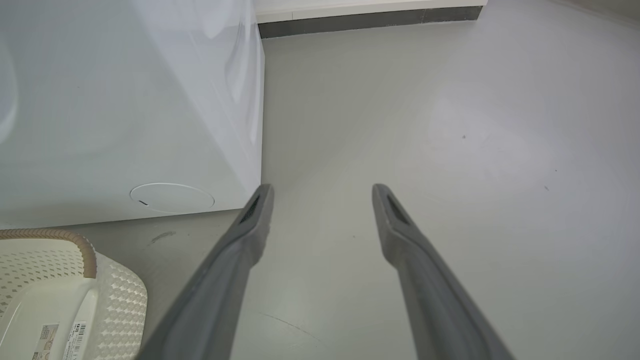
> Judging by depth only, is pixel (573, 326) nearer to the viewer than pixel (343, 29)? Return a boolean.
True
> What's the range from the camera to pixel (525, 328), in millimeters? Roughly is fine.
~339 millimeters
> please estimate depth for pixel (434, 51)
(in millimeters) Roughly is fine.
~696 millimeters
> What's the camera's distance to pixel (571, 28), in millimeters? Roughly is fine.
~732 millimeters
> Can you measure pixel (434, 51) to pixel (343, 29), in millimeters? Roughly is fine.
~286 millimeters
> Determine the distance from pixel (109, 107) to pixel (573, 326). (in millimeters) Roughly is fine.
~640 millimeters
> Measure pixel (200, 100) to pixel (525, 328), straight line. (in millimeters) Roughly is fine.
~516 millimeters
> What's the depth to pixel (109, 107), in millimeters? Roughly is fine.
~220 millimeters
